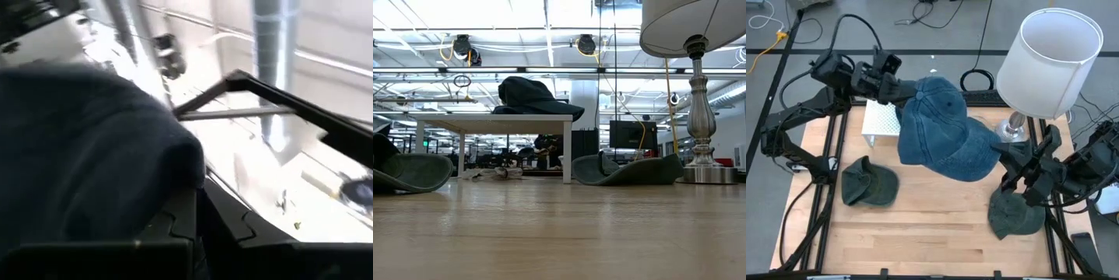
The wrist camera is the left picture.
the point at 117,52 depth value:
16 feet.
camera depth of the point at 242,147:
13 feet.
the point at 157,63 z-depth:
14 feet.
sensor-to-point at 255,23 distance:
6 feet.
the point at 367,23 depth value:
6 feet.
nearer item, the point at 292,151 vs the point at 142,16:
The point at 292,151.
